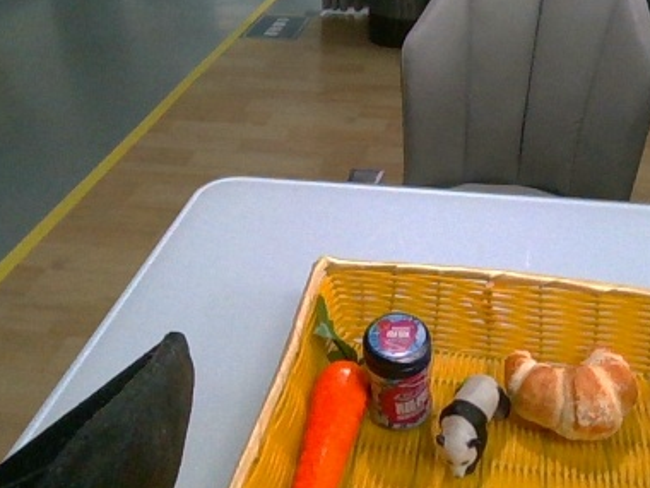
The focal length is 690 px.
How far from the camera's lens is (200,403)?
22.42 inches

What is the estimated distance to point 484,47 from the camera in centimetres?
102.9

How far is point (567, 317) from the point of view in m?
0.552

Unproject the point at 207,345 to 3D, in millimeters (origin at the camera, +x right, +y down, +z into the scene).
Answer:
(-104, 90, 631)

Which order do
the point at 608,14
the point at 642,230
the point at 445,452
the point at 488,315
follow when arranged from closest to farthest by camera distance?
the point at 445,452, the point at 488,315, the point at 642,230, the point at 608,14

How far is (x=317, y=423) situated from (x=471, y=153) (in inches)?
28.84

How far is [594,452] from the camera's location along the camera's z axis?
1.593 ft

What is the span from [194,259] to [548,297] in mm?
380

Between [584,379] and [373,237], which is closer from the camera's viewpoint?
[584,379]

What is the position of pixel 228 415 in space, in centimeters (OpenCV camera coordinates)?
(-7.5, 13.5, 55.6)

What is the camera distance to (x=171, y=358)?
0.097m

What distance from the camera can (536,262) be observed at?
0.705 meters

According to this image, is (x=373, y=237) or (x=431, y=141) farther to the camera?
(x=431, y=141)

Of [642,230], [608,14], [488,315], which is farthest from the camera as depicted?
[608,14]

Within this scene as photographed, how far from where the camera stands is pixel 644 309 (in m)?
0.538

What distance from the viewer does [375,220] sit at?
79.5 cm

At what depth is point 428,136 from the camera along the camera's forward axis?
1084mm

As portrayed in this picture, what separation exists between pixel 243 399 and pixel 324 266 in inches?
4.96

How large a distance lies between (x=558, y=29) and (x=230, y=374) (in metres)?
0.726

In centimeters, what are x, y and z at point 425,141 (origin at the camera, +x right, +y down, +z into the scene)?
(16.2, -16.6, 108.9)

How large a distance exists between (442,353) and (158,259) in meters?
0.337

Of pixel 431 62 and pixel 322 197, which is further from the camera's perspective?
pixel 431 62

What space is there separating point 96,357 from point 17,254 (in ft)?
5.149
